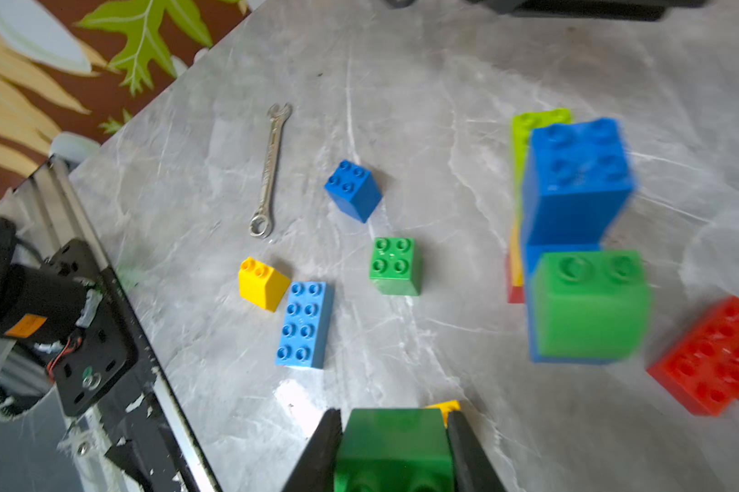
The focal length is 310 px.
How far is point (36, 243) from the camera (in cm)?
40.0
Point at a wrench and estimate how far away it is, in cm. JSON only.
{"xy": [260, 223], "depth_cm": 31.9}
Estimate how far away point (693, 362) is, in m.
0.178
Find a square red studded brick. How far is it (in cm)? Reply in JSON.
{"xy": [707, 369], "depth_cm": 17.5}
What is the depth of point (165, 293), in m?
0.317
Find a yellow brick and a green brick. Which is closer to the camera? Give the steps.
Yellow brick: pixel (264, 285), depth ≈ 25.7 cm
Green brick: pixel (394, 462), depth ≈ 8.0 cm
Compare the depths: 8.0 < 25.7
Closer to the camera: green brick
